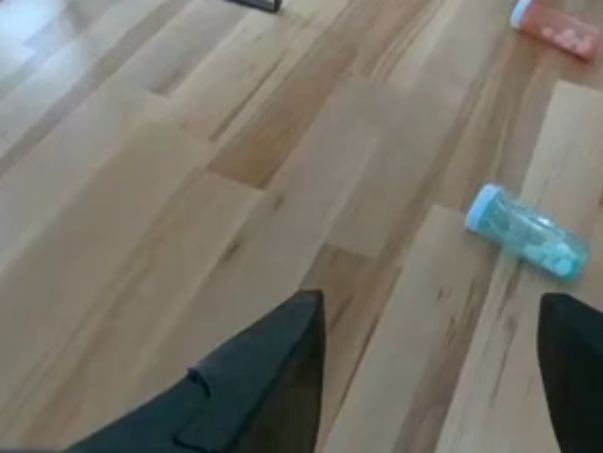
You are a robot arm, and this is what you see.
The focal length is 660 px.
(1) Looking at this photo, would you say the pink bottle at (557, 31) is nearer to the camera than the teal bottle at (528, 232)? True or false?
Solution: false
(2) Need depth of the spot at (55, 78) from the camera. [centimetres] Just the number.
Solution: 42.9
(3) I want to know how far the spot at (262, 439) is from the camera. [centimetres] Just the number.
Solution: 6.7
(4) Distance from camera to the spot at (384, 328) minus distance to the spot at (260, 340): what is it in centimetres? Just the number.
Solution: 22.6
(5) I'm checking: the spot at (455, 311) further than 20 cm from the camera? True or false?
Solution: true
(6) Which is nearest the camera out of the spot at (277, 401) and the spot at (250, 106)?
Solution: spot at (277, 401)
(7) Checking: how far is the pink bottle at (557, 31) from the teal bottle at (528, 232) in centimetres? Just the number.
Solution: 19.7
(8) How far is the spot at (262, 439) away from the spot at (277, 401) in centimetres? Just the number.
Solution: 0.5
